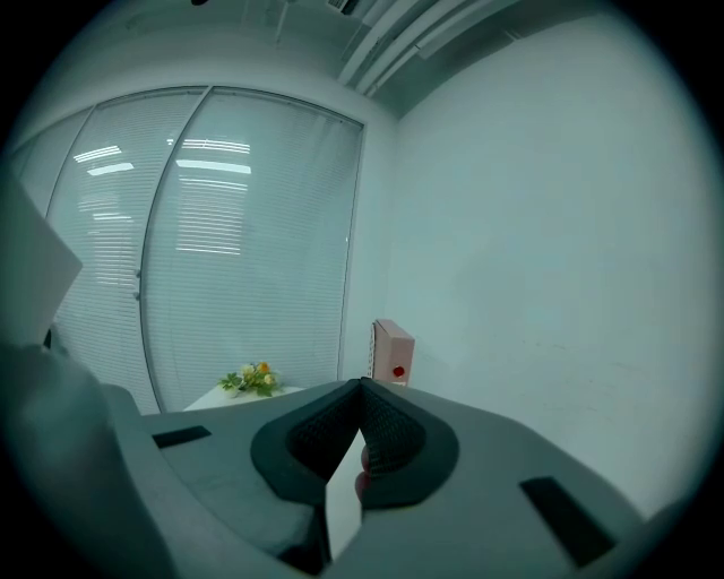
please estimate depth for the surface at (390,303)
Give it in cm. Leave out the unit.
104.0
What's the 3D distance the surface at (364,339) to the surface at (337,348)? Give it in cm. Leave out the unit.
17.3
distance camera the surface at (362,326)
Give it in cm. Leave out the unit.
101.2
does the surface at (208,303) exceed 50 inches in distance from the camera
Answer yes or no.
No.
